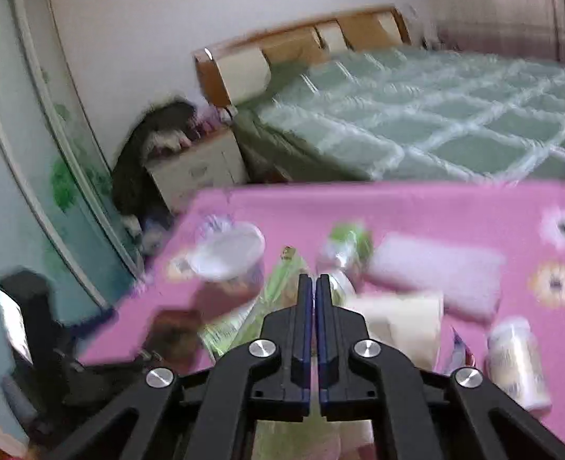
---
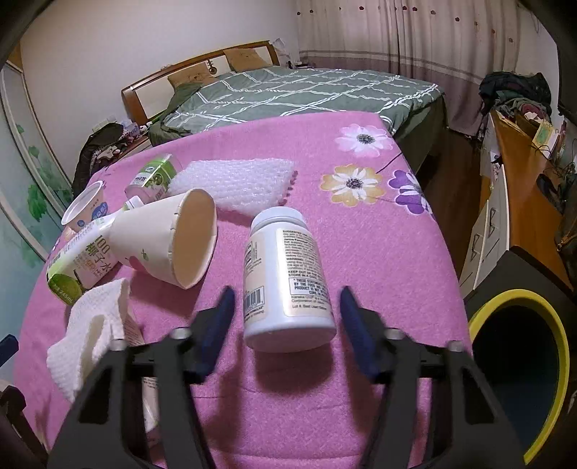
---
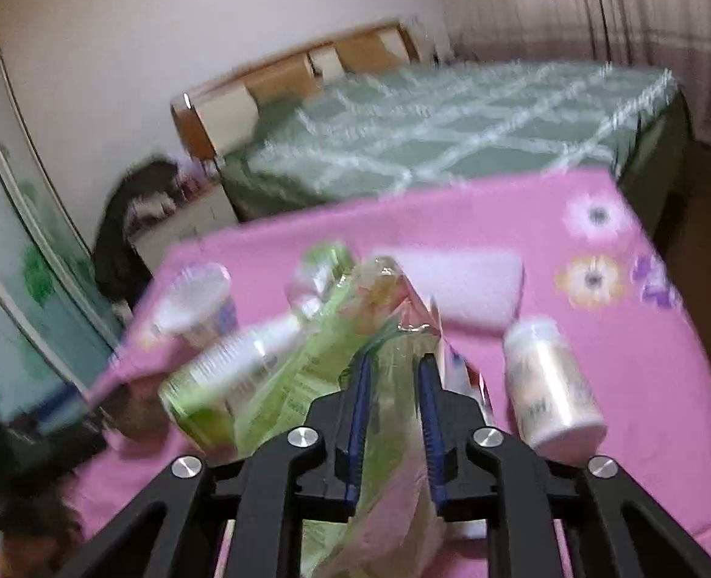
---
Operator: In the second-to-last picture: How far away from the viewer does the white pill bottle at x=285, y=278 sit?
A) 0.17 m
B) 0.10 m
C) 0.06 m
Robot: B) 0.10 m
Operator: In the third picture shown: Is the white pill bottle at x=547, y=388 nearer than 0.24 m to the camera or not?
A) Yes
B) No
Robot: A) Yes
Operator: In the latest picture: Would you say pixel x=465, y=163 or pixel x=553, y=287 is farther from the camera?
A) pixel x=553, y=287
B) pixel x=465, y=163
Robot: B) pixel x=465, y=163
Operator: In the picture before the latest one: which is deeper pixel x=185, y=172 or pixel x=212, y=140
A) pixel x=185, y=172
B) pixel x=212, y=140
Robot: B) pixel x=212, y=140
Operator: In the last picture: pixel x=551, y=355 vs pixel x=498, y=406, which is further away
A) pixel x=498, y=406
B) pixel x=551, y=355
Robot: A) pixel x=498, y=406
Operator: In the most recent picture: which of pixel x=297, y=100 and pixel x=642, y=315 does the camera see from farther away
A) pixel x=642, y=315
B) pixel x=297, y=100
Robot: B) pixel x=297, y=100
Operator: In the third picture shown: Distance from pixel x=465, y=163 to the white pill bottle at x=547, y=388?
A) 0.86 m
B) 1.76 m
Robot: A) 0.86 m
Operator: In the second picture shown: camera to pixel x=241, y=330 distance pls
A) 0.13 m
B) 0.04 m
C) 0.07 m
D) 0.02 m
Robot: A) 0.13 m
